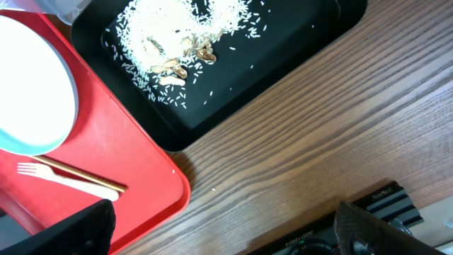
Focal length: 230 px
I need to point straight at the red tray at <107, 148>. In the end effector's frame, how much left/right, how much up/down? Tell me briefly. It's 173 millimetres to the left and 97 millimetres down.
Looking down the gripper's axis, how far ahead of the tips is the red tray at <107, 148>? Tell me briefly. Around 221 millimetres forward.
